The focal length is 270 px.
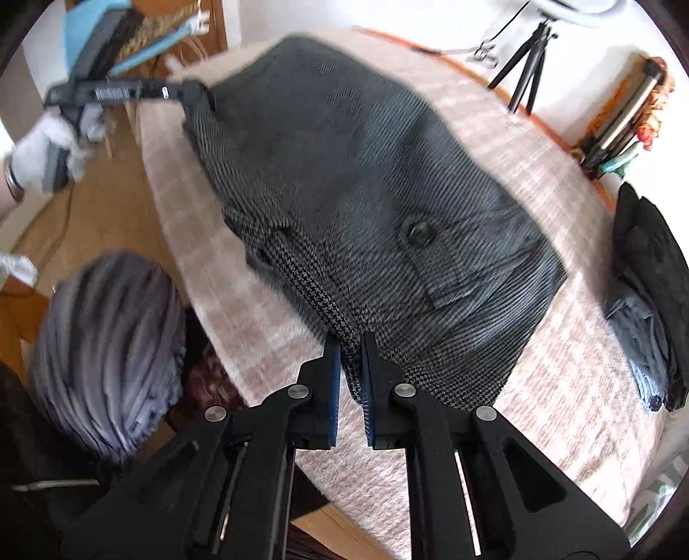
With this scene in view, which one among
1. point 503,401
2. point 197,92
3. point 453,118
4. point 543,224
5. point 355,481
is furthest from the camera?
point 453,118

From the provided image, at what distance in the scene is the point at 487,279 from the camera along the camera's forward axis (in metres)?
0.17

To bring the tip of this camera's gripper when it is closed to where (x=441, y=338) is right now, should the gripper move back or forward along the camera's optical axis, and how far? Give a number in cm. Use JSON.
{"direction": "forward", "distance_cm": 2.9}

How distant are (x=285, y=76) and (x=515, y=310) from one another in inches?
13.07

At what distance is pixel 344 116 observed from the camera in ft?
0.71

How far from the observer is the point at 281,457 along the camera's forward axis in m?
0.05

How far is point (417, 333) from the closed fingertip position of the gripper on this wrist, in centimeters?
5.2

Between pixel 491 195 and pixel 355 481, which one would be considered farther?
pixel 491 195

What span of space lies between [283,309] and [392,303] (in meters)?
0.07

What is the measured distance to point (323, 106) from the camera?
0.22 meters

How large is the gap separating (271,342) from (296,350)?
17 millimetres

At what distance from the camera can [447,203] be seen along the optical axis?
0.19 meters

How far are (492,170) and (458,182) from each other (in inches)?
4.14

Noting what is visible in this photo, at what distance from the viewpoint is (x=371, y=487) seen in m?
0.13

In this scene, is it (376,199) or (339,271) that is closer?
(339,271)

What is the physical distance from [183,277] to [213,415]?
0.15 meters

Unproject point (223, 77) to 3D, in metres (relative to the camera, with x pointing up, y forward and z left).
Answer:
(0.331, 0.319, 0.205)

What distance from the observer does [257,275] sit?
18.5 centimetres

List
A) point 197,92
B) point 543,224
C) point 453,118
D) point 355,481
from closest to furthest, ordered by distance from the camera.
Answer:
1. point 355,481
2. point 197,92
3. point 543,224
4. point 453,118

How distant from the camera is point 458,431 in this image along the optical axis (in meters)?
0.06

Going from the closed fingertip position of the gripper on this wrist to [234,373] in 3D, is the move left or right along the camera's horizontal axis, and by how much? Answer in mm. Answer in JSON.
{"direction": "left", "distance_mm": 74}

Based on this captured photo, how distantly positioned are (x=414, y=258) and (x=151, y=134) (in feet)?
1.22

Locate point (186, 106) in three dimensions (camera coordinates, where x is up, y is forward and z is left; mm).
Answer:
(166, 188, 157)

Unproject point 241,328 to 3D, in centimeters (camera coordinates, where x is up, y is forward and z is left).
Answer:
(-3.7, 16.9, 7.1)

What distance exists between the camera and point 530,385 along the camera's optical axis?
164 mm

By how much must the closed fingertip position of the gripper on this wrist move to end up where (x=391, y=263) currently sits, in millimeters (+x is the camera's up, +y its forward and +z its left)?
(44, 44, -29)

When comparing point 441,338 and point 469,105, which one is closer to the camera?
point 441,338
